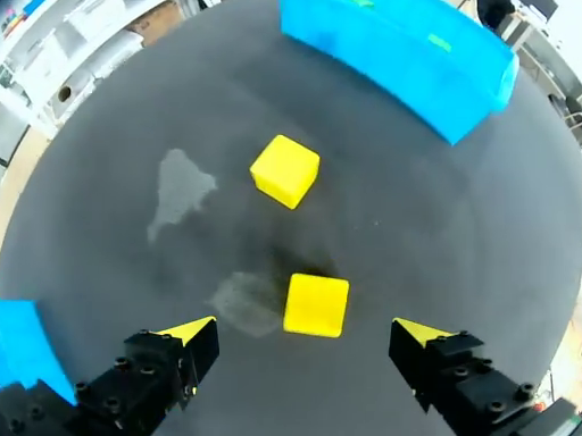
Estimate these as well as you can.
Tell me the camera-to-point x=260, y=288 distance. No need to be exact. About 0.15 meters.
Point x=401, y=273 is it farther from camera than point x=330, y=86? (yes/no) no
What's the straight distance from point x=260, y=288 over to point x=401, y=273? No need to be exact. It comes to 0.10 meters.
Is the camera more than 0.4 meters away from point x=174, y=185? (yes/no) no
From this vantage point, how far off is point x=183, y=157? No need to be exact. 0.18 meters.
